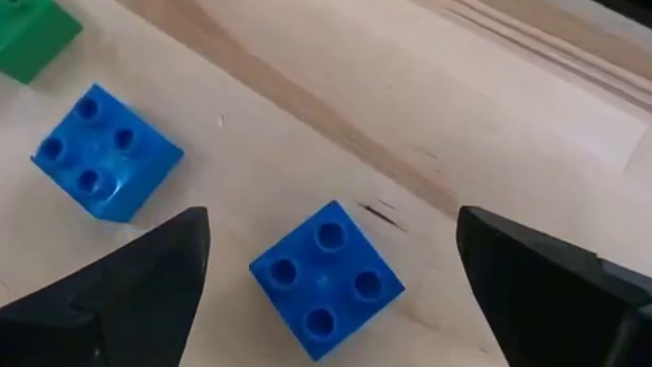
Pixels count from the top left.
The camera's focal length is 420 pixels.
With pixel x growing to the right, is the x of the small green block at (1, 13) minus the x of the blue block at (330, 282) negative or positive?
Negative
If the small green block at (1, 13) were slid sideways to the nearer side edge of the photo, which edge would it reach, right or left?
Left
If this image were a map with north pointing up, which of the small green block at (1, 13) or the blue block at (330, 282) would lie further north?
The small green block
